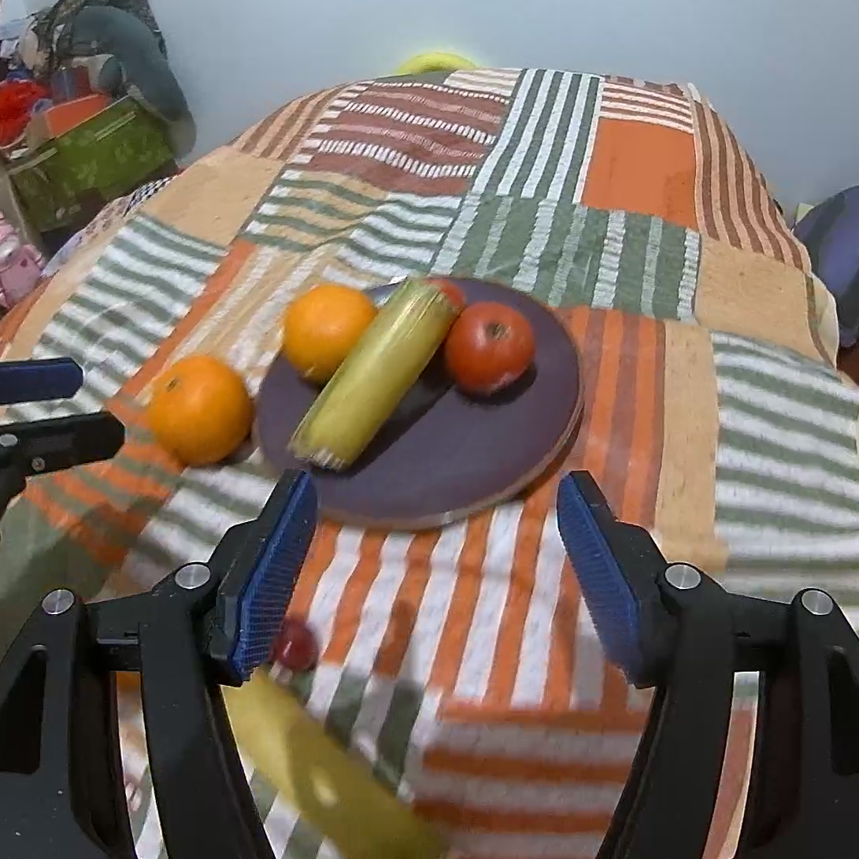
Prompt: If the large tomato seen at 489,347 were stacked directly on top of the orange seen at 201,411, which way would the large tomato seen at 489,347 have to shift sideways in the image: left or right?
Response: left

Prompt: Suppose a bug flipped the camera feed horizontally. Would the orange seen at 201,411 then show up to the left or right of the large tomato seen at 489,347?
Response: right

